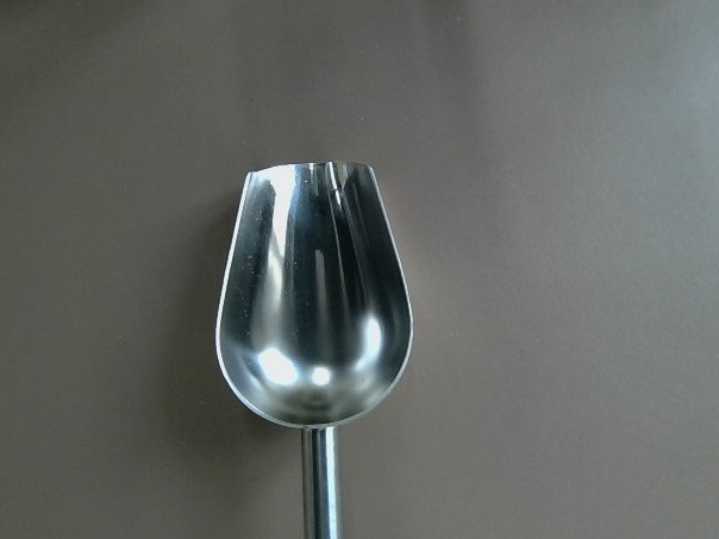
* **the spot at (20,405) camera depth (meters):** 0.32
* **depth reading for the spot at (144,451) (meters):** 0.31
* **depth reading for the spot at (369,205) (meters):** 0.30
